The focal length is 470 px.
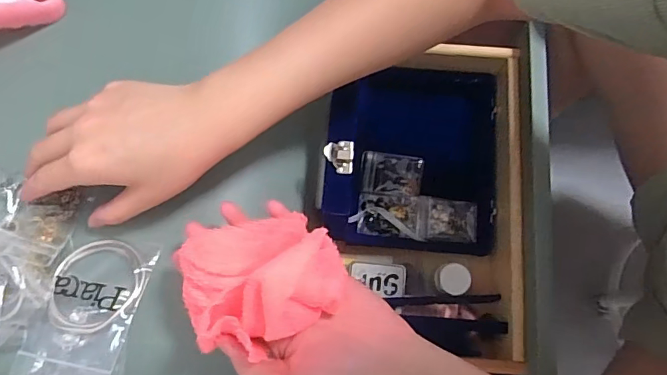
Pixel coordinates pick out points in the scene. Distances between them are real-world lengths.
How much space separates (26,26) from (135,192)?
0.179 meters

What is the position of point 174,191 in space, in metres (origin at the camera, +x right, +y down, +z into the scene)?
(-0.103, 0.003, 0.307)

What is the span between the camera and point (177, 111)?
0.288m

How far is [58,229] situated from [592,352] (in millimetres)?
778

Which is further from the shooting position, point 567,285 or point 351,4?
point 567,285

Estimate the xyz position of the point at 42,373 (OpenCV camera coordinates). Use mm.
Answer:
(-182, 116, 297)

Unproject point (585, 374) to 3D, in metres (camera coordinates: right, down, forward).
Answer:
(0.397, 0.294, 0.747)

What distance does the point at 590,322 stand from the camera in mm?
773

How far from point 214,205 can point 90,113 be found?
107mm

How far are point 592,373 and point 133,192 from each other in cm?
75.2

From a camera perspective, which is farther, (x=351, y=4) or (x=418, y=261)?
(x=418, y=261)

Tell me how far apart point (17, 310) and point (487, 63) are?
1.614ft

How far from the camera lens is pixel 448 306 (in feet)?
1.626

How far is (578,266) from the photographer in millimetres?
786

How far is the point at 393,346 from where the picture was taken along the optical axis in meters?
0.280

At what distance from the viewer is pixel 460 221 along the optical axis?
52.4cm

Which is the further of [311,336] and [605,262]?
[605,262]

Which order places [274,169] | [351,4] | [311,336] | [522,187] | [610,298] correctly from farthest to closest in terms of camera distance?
[610,298] > [522,187] > [274,169] > [351,4] > [311,336]

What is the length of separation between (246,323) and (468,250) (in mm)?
324

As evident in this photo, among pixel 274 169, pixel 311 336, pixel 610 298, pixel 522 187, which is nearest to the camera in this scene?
pixel 311 336

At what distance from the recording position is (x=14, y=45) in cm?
38.3

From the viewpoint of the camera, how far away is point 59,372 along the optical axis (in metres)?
0.295

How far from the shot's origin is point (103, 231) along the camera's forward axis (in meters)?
0.336
